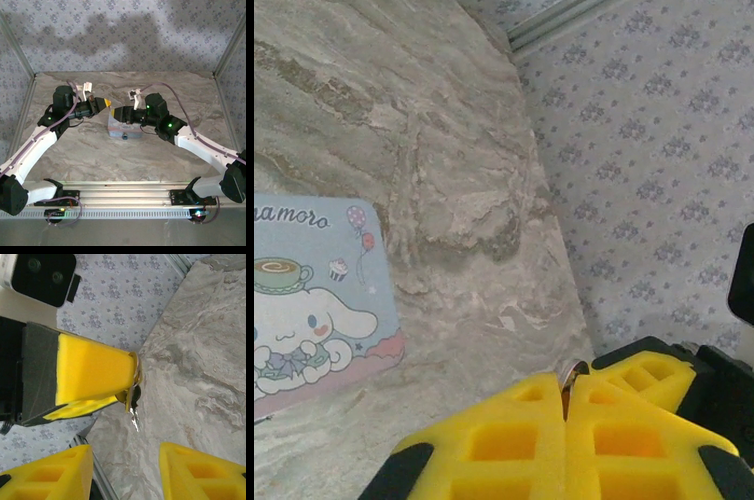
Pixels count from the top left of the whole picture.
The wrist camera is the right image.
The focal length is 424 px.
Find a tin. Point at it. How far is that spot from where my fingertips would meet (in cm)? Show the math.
Where the fingertips would meet: at (560, 398), depth ≈ 9.3 cm
Tin: at (284, 306), depth ≈ 25.7 cm
Forward = object depth - fingertip depth = 25.7 - 9.3 = 16.4 cm
Right of the fingertips ≈ -16.6 cm
Down from the fingertips ≈ 0.5 cm
Distance = √(forward² + right² + down²) = √(16.4² + (-16.6)² + 0.5²) = 23.3 cm
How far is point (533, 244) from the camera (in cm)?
70.4
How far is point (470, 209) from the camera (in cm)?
57.3
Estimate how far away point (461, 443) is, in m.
0.065
